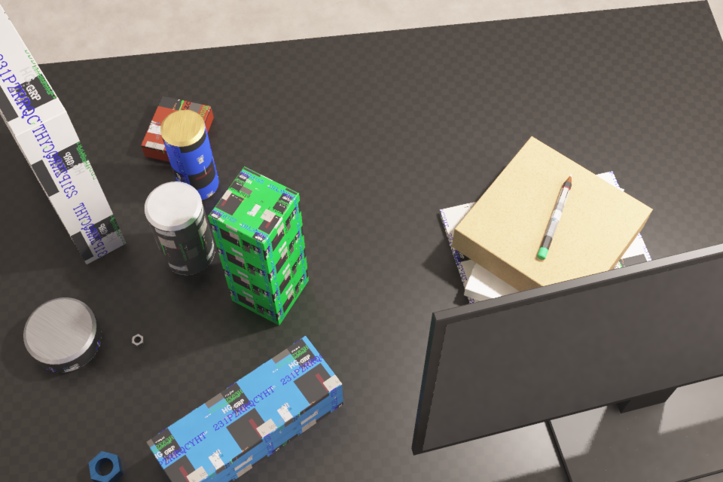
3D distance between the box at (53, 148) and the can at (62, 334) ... 0.24 metres
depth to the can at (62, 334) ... 1.14 metres
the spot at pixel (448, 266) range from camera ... 1.22 metres
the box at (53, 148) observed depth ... 1.02 metres
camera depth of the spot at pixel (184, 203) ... 1.12 metres
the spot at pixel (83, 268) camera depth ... 1.22 metres
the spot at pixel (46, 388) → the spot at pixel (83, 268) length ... 0.16 metres
